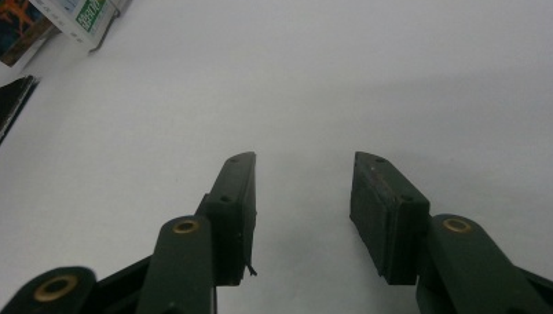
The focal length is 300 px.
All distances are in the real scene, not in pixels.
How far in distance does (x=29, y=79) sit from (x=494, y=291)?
386 millimetres

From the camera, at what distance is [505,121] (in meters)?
0.11

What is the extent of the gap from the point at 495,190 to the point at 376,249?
0.06m

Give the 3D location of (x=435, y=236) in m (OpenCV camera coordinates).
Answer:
(0.034, 0.017, 0.063)

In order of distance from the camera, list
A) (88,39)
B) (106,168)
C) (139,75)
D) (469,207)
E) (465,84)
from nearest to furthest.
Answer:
(469,207)
(465,84)
(106,168)
(139,75)
(88,39)

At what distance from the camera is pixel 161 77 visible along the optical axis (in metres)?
0.21

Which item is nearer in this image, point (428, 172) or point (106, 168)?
point (428, 172)

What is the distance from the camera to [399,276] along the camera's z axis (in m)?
0.07

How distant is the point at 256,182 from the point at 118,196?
88 millimetres

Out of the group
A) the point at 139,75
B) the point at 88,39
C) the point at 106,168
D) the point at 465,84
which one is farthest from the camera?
the point at 88,39

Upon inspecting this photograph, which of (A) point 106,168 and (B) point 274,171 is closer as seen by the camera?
(B) point 274,171

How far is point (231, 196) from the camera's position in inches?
2.95

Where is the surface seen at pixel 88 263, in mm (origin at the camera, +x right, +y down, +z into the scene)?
(-98, 56, 155)

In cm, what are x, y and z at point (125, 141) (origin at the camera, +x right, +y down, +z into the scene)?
(-9.8, -1.0, 19.4)

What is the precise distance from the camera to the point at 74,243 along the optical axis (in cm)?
16.7

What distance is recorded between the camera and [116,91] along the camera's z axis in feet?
0.75

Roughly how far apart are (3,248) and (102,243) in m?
0.09

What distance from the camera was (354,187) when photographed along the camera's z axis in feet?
0.30

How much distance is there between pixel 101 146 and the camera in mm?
201

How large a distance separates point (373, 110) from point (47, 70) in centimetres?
32.7

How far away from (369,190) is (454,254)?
2.8 cm

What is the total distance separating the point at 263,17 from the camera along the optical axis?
203 mm
